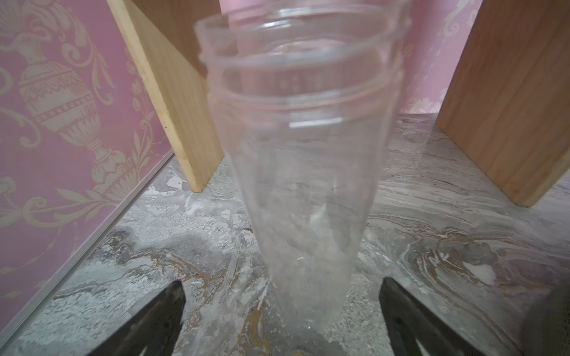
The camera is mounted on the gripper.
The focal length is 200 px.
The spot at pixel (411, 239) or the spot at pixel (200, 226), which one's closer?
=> spot at pixel (411, 239)
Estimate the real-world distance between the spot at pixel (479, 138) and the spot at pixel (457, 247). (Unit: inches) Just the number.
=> 6.7
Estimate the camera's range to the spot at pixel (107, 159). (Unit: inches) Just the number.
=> 12.5
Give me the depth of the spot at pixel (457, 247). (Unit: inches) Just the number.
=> 7.4
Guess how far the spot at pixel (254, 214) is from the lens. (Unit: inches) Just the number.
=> 9.4
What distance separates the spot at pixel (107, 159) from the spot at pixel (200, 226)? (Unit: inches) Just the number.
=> 8.7
